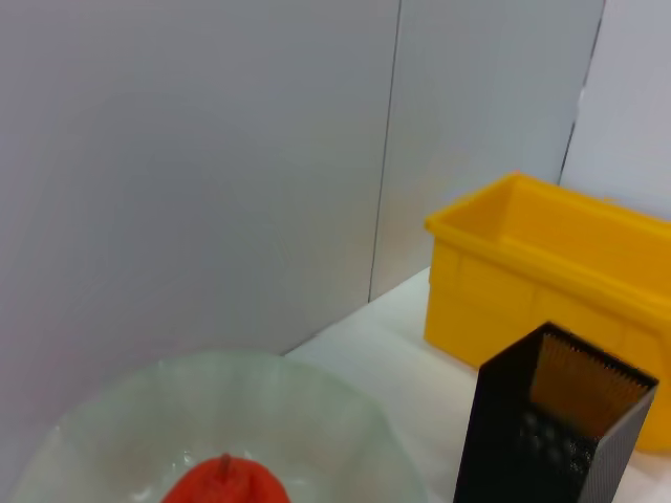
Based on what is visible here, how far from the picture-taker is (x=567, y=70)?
74.1cm

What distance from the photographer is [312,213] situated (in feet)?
1.568

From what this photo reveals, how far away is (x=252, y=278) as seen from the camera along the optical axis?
0.455 m

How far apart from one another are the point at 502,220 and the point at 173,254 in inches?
12.20

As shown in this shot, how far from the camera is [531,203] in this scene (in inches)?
21.93

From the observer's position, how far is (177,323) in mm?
417

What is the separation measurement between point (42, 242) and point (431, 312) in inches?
12.19

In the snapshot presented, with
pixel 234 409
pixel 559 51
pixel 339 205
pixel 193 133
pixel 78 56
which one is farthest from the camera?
pixel 559 51

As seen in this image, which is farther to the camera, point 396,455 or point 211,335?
point 211,335

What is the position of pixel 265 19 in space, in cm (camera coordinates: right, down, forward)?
(-3.7, -13.7, 37.5)

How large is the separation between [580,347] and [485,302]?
0.105 meters

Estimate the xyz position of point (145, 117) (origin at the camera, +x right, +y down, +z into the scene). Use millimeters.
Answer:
(-97, -72, 340)

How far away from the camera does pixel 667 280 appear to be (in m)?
0.503

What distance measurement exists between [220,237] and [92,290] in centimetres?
9.0

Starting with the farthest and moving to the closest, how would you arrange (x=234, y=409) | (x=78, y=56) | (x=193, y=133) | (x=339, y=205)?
(x=339, y=205)
(x=234, y=409)
(x=193, y=133)
(x=78, y=56)

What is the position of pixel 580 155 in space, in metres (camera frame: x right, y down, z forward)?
(0.325, -0.128, 0.831)

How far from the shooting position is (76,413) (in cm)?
37.2

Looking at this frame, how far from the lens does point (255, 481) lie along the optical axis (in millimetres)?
347

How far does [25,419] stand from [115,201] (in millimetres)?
132

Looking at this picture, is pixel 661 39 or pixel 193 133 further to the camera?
pixel 661 39

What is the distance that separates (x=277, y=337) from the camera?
0.506 m

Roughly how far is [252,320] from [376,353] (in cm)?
11.8
